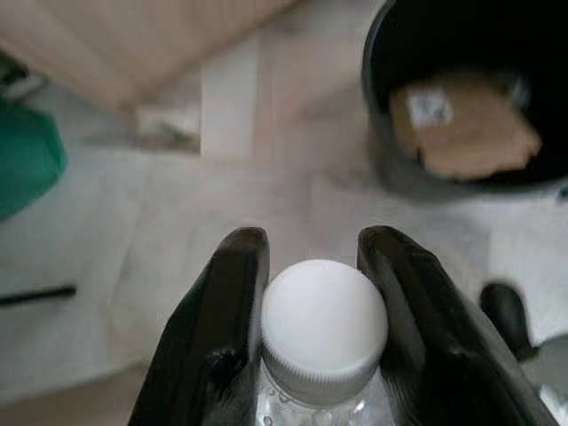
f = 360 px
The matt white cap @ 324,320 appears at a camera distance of 7.3 cm.
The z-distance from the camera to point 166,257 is 75.0 cm.
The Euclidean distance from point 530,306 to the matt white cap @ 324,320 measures 67.8 cm.
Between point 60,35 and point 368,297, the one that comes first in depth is point 368,297.
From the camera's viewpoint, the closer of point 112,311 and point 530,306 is point 530,306.
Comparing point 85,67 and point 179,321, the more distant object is point 85,67.
